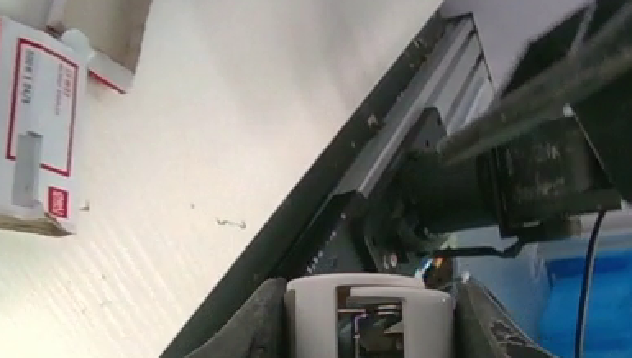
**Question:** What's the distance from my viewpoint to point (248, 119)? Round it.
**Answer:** 0.39 m.

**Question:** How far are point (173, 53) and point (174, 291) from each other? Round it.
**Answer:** 0.11 m.

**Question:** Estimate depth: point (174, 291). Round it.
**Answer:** 0.31 m.

